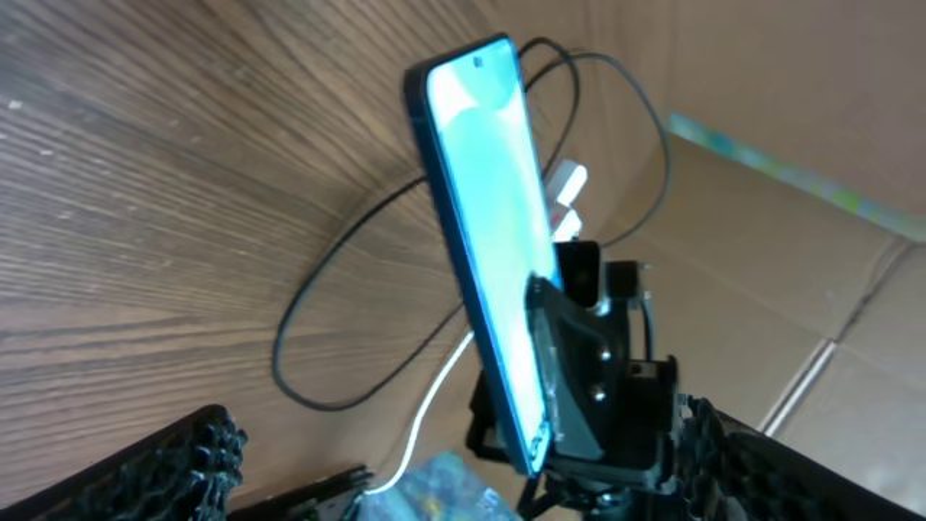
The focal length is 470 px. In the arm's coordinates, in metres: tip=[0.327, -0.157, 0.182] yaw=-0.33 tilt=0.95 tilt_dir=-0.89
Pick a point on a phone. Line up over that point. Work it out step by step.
Phone: at (465, 89)
Going straight down, the gripper lands at: (62, 81)
Gap right in the image ≈ 0.071 m
Gap up in the image ≈ 0.018 m
Image right, in the arm's axes = (cos(yaw), sin(yaw)) = (cos(-0.33), sin(-0.33)) = (0.946, -0.324)
Image up, in the arm's axes = (-sin(yaw), cos(yaw)) = (0.324, 0.946)
Move = gap right × image right + gap up × image up = 0.071 × (0.946, -0.324) + 0.018 × (0.324, 0.946) = (0.073, -0.006) m
New position = tip + move = (0.327, -0.157) + (0.073, -0.006) = (0.400, -0.163) m
Distance to move = √(0.073² + (-0.006)²) = 0.073 m
Already lined up (within 0.02 m)? 0.073 ≥ 0.02, so no
